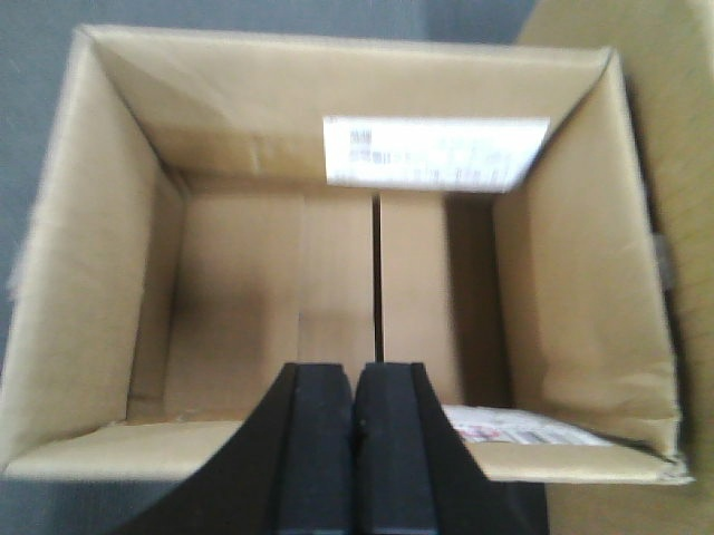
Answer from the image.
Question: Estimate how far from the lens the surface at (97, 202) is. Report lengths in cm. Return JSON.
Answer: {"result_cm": 22.9}

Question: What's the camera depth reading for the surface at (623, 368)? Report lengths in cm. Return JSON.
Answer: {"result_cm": 21.5}

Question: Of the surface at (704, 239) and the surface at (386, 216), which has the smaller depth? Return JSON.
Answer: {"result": "surface at (704, 239)"}

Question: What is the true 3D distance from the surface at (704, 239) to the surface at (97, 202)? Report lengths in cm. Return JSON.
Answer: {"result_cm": 23.0}

